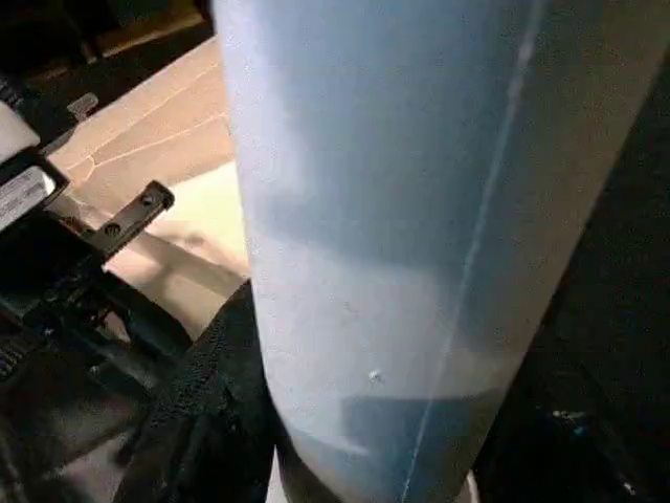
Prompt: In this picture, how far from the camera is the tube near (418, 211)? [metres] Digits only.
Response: 0.043

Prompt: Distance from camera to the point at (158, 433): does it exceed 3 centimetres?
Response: yes

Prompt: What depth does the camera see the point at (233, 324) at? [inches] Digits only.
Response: 3.2

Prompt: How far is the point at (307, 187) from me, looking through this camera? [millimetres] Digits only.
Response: 45

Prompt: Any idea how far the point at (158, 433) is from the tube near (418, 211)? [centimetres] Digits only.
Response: 5.0

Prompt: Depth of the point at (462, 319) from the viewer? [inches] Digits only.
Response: 2.0

